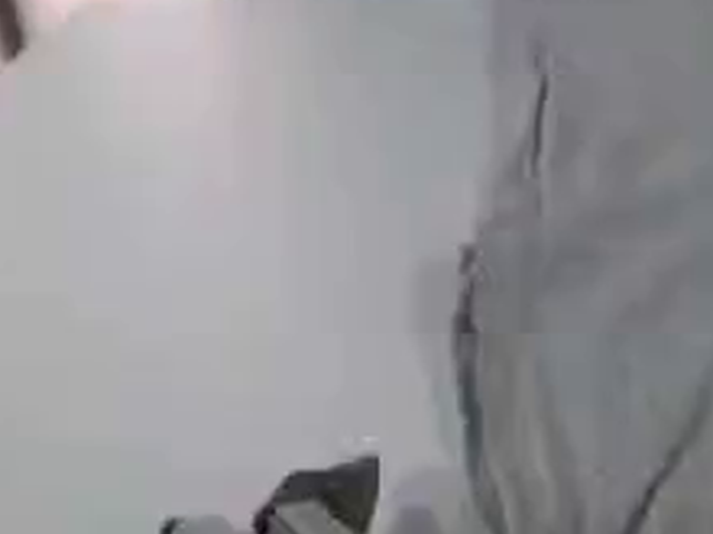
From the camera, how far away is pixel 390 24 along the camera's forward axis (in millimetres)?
488

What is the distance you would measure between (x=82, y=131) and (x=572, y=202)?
190 millimetres

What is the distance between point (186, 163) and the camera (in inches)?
15.21

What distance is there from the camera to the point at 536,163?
361 millimetres

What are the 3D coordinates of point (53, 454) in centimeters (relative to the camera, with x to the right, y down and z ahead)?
(-6.8, 4.3, 26.3)

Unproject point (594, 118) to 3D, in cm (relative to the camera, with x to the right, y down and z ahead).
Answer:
(8.8, -5.5, 38.6)

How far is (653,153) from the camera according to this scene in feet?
1.181

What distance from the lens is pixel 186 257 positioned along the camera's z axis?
1.091 feet

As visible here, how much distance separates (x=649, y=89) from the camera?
0.404 meters

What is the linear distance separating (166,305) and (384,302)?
61 millimetres

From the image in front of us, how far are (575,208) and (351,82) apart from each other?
13.7cm

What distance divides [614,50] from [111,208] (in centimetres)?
21.3

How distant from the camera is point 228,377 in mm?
281

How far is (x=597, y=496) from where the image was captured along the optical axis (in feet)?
0.750

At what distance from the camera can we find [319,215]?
346 mm

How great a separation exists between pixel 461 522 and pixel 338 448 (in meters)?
0.038

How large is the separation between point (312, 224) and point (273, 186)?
3.1cm

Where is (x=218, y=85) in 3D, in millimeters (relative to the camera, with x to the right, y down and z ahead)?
(-54, -74, 444)
